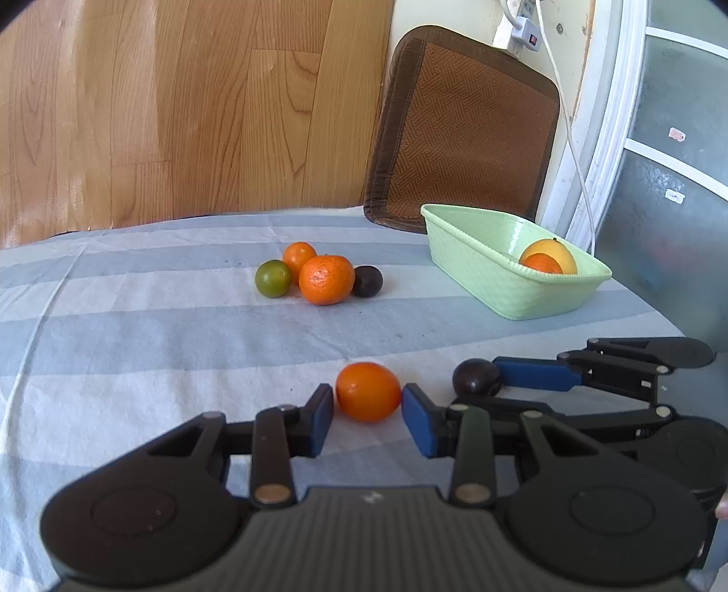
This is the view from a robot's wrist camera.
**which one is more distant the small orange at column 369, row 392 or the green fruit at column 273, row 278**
the green fruit

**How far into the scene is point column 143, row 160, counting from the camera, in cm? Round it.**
32 cm

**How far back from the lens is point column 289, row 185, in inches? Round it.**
17 in

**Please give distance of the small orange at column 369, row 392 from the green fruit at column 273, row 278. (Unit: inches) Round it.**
5 in

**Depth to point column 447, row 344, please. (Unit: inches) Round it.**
9 in

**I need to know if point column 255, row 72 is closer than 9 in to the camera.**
no

